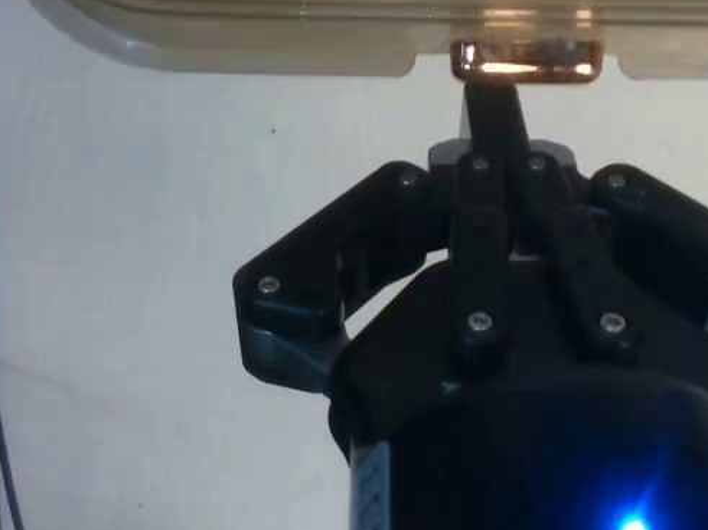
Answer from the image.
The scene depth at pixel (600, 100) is 0.511 meters.
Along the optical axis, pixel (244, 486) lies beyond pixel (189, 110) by 0.236 meters.
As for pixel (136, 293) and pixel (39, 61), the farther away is pixel (136, 293).
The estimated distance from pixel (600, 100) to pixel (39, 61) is 0.323 meters.
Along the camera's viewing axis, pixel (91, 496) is 0.766 meters out.
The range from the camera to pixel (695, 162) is 0.539 meters.
